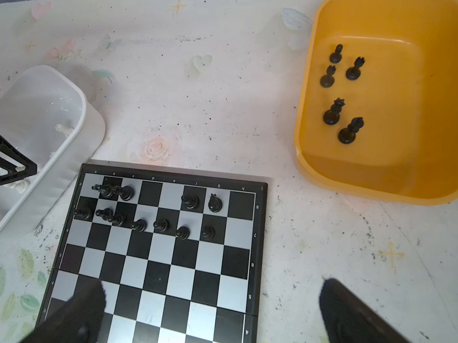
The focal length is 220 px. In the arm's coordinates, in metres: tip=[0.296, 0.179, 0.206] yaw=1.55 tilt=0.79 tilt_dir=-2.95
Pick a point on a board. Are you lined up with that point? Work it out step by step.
Board: pixel (182, 288)
Going straight down, the gripper lands at: (242, 255)
Offset right in the picture ≈ -0.073 m
Offset up in the picture ≈ -0.035 m
Picture right, in the arm's axes = (cos(yaw), sin(yaw)) = (cos(1.55), sin(1.55)) = (0.021, 1.000)
Picture up, in the arm's axes = (-sin(yaw), cos(yaw)) = (-1.000, 0.021)
Move = offset right × picture right + offset up × picture up = -0.073 × (0.021, 1.000) + (-0.035) × (-1.000, 0.021) = (0.033, -0.074) m
Target = tip + move = (0.296, 0.179) + (0.033, -0.074) = (0.329, 0.105) m
Length of the move = √(0.033² + (-0.074)²) = 0.081 m
Lined up (within 0.02 m)? 0.081 ≥ 0.02, so no
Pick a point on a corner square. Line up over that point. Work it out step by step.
Corner square: pixel (242, 200)
Going straight down, the gripper lands at: (242, 255)
Offset right in the picture ≈ 0.003 m
Offset up in the picture ≈ 0.062 m
Picture right, in the arm's axes = (cos(yaw), sin(yaw)) = (cos(1.55), sin(1.55)) = (0.021, 1.000)
Picture up, in the arm's axes = (-sin(yaw), cos(yaw)) = (-1.000, 0.021)
Move = offset right × picture right + offset up × picture up = 0.003 × (0.021, 1.000) + 0.062 × (-1.000, 0.021) = (-0.062, 0.004) m
Target = tip + move = (0.296, 0.179) + (-0.062, 0.004) = (0.234, 0.183) m
Length of the move = √((-0.062)² + 0.004²) = 0.062 m
Lined up to begin with (within 0.02 m)? 0.062 ≥ 0.02, so no
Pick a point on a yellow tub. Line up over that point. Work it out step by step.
Yellow tub: pixel (411, 156)
Going straight down, the gripper lands at: (242, 255)
Offset right in the picture ≈ 0.211 m
Offset up in the picture ≈ 0.106 m
Picture right, in the arm's axes = (cos(yaw), sin(yaw)) = (cos(1.55), sin(1.55)) = (0.021, 1.000)
Picture up, in the arm's axes = (-sin(yaw), cos(yaw)) = (-1.000, 0.021)
Move = offset right × picture right + offset up × picture up = 0.211 × (0.021, 1.000) + 0.106 × (-1.000, 0.021) = (-0.102, 0.213) m
Target = tip + move = (0.296, 0.179) + (-0.102, 0.213) = (0.194, 0.392) m
Length of the move = √((-0.102)² + 0.213²) = 0.236 m
Lined up to begin with (within 0.02 m)? 0.236 ≥ 0.02, so no
